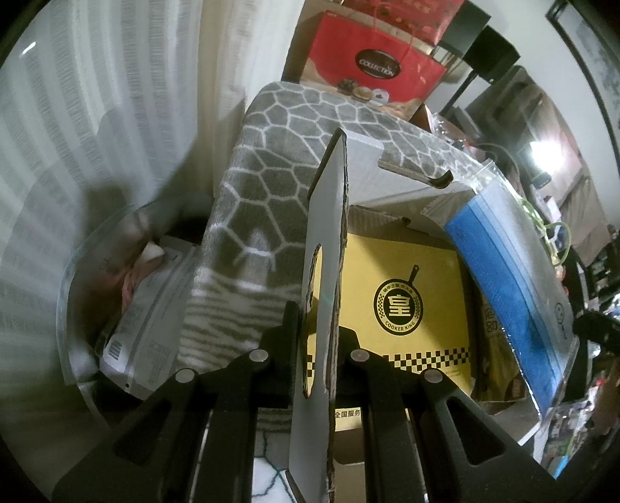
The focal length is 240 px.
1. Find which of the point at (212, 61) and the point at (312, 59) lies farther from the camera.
the point at (312, 59)
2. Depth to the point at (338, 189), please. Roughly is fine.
4 in
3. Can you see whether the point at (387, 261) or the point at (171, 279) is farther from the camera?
the point at (171, 279)
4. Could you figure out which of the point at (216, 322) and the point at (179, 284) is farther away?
the point at (179, 284)
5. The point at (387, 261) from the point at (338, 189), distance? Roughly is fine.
3 in
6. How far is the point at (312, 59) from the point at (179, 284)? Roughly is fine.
22 in
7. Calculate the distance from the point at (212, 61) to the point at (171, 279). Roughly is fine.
14 in
